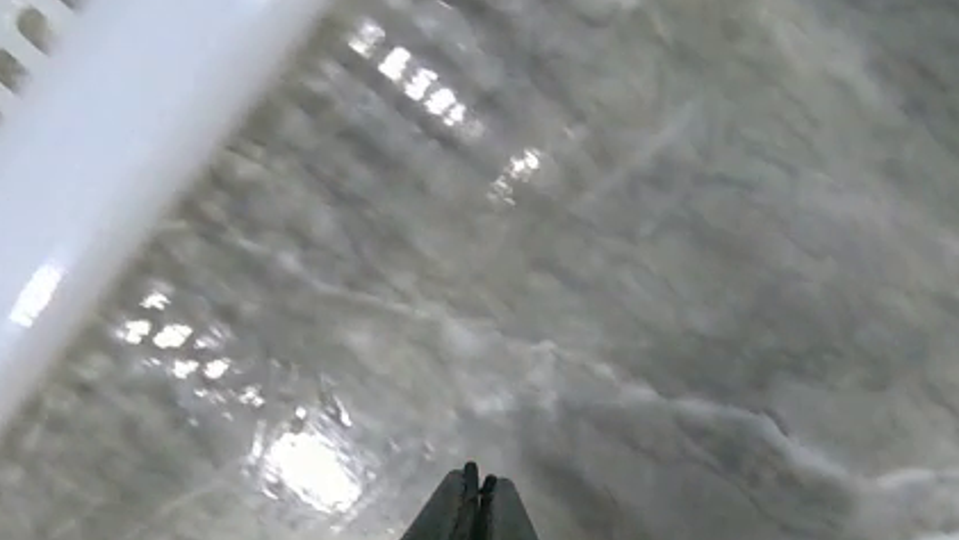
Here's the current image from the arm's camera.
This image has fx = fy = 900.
fingertip-to-bare marble lateral offset: right: 2.0 in
axial distance tip to the bare marble: 2.0 in
